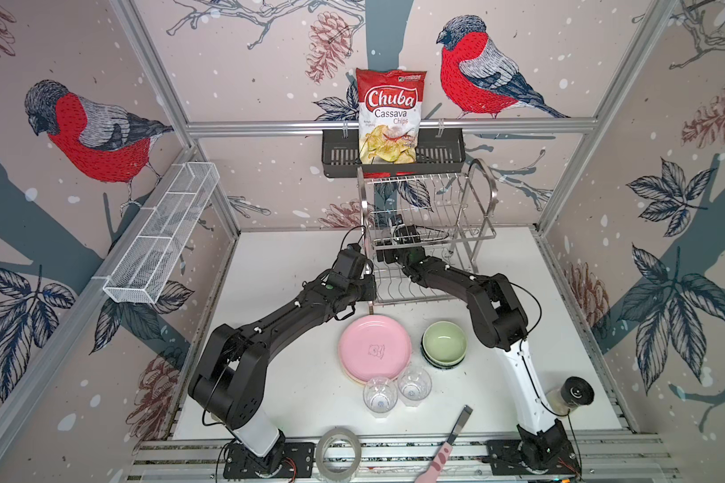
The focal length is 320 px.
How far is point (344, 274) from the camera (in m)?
0.692
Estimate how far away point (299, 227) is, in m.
1.273
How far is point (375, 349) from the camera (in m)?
0.900
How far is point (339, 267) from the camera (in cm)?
69.7
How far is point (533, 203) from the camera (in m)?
1.206
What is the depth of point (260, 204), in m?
1.203
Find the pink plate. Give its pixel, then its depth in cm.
(373, 346), 90.8 cm
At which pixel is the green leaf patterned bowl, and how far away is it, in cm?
(442, 356), 87.6 cm
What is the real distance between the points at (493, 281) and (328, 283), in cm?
34.6
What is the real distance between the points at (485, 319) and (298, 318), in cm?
35.5
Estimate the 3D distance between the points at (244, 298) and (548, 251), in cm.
111.3
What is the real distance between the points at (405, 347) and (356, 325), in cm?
15.1
